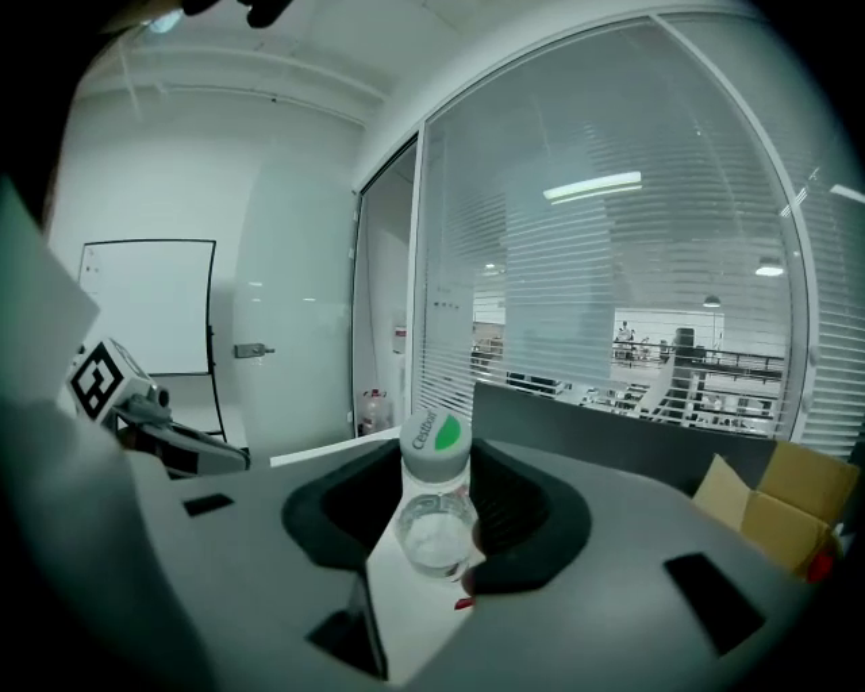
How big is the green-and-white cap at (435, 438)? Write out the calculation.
Real span ≈ 3.1 cm
Opposite edges: (435, 408), (435, 483)
Span in pixels = 483 - 408 = 75 px
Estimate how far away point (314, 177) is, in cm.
125.5
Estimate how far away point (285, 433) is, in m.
1.231
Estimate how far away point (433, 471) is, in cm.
6.9
